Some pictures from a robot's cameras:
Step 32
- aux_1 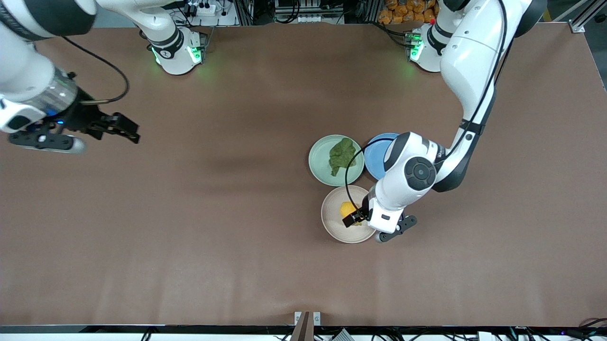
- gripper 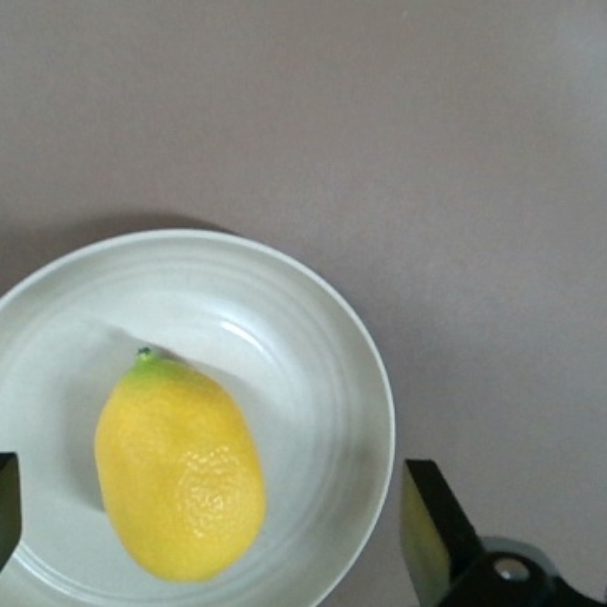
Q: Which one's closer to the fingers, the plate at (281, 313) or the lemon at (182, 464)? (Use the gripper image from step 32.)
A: Should be the lemon.
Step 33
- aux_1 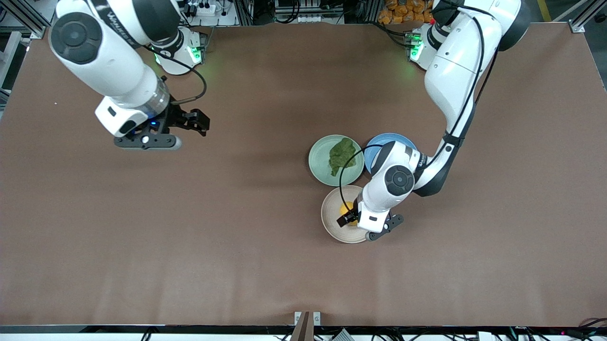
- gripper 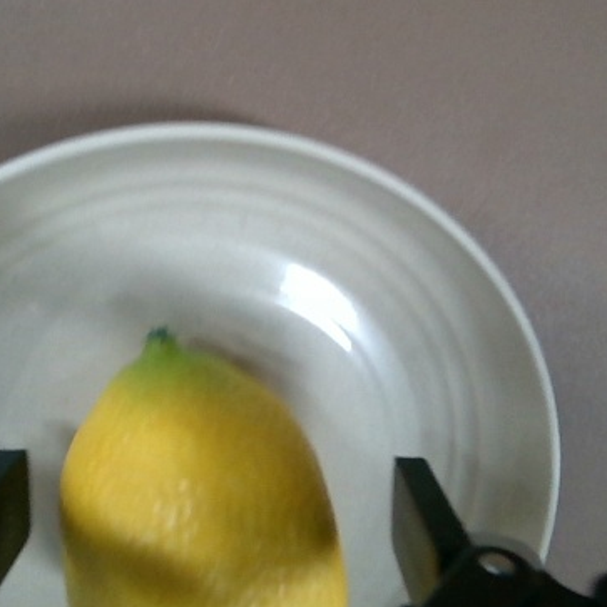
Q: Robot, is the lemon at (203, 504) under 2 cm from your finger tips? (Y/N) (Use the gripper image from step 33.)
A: N.
